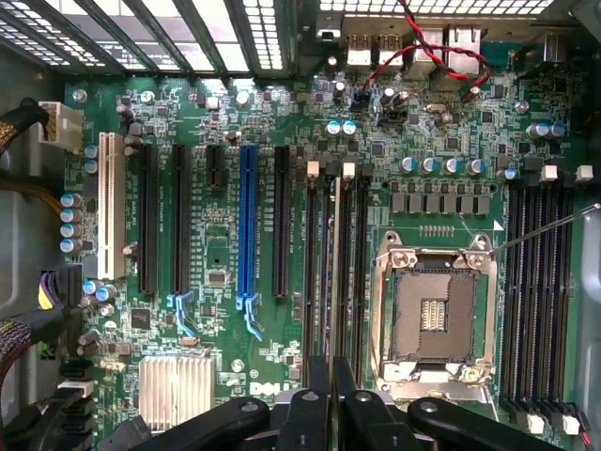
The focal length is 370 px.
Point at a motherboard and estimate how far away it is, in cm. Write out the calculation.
Location: (257, 225)
Opposite edges: (63, 239), (579, 246)
Apparent span = √((579 - 63)² + (246 - 239)²) = 516 px
Real span ≈ 31.7 cm
Depth = focal length · real span / apparent span = 370 · 31.7 / 516 = 22.7 cm
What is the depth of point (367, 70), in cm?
22.0
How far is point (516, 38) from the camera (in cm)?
20.7
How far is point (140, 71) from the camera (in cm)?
22.1
